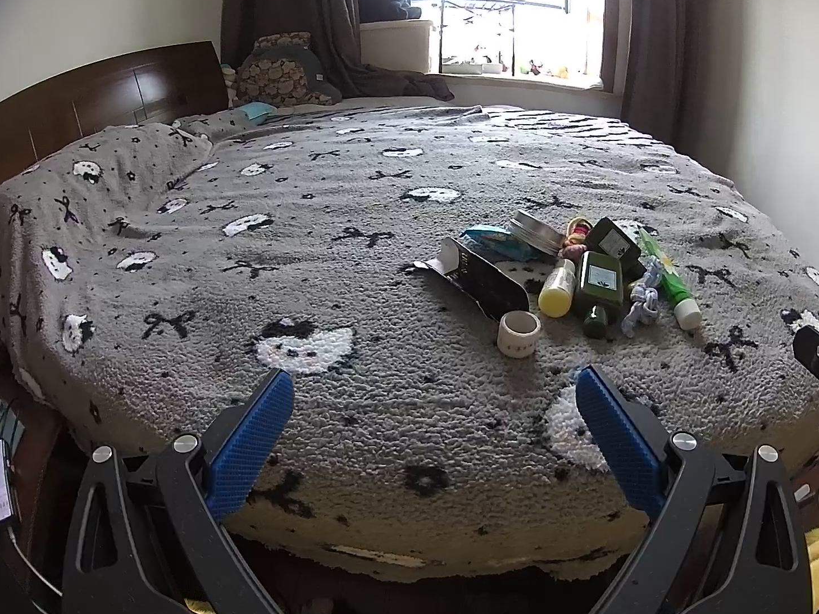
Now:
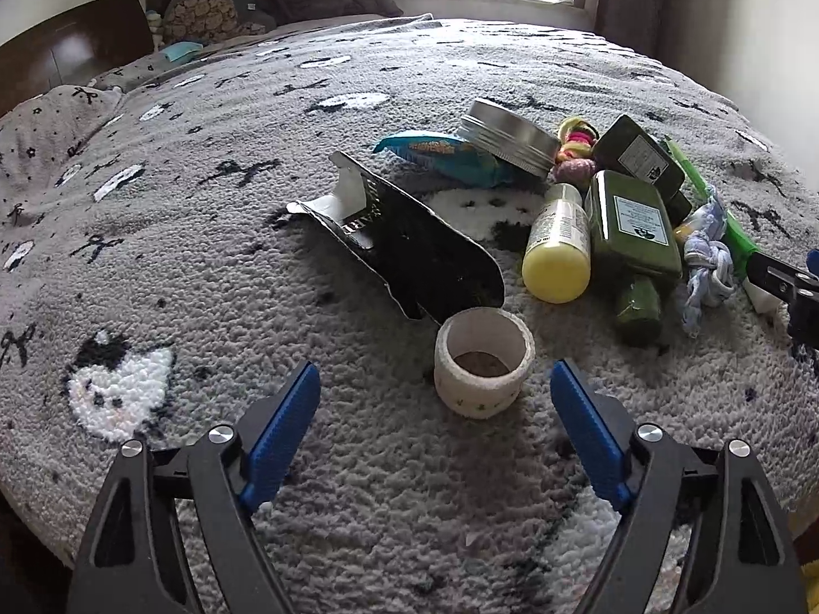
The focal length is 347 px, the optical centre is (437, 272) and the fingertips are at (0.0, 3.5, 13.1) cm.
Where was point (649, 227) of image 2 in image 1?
[607, 281]
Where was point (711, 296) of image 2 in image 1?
[643, 317]
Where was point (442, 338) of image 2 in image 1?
[502, 319]
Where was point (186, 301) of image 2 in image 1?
[356, 306]
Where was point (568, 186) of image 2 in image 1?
[567, 260]
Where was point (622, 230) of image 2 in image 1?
[590, 283]
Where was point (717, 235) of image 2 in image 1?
[652, 284]
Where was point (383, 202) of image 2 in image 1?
[474, 266]
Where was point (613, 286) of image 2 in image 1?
[585, 310]
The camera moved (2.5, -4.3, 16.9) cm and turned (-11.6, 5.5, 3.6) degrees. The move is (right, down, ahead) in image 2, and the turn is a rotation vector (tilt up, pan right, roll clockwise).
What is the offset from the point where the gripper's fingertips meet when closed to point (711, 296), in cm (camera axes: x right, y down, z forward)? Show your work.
Match in image 1: (643, 317)
Lens distortion: too large to triangulate
Depth ≈ 14.0 cm
Right of the camera ≈ 14.5 cm
Down from the camera ≈ 1.3 cm
From the fingertips = (right, down, depth) - fingertips = (14.5, 1.3, 14.0) - (0.0, 3.5, 13.1) = (14.5, -2.2, 0.9) cm
Is that point where the fingertips would close? no
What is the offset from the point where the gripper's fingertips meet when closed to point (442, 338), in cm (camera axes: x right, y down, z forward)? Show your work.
Match in image 1: (502, 319)
Lens distortion: small
With the camera's turn undone = (502, 319) rotated by (11.6, -5.5, -3.6) degrees = (468, 245)
Disparity in y = 245 - 338 = -93 px
Pixels from centre = 245 - 272 = -27 px
Depth = (focal length * move down - pixels from centre * move ahead) / disparity = (347 * (-4.3) - (-27) * 16.9) / (-93) = (-1492.1 - (-456.3)) / (-93) = -1035.8 / (-93) = 11.1 cm
Right of the camera = (x - centre x) * depth / focal length = (442 - 437) * 11.1 / 347 = 0.2 cm
Down from the camera = (y - centre y) * depth / focal length = (338 - 272) * 11.1 / 347 = 2.1 cm
From the fingertips = (right, down, depth) - fingertips = (0.2, 2.1, 11.1) - (0.0, 3.5, 13.1) = (0.2, -1.4, -2.0) cm
Is that point where the fingertips would close? no
